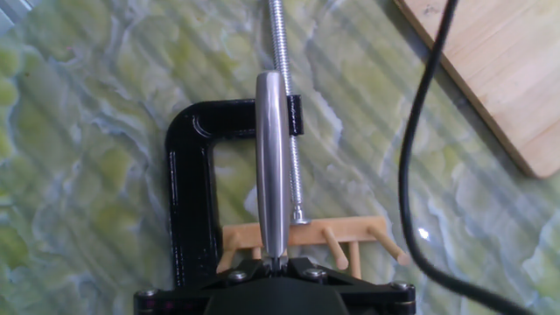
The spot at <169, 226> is 0 cm above the table.
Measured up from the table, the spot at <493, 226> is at 0 cm.
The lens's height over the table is 39 cm.
